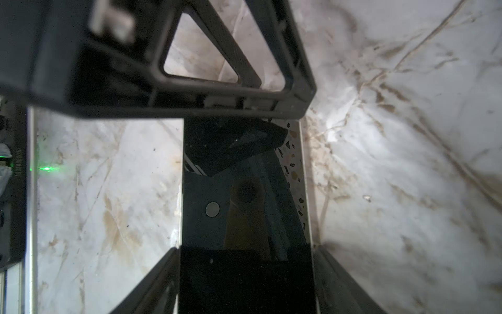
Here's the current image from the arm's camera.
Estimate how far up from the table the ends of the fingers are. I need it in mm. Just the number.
16
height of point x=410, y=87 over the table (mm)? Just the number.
0
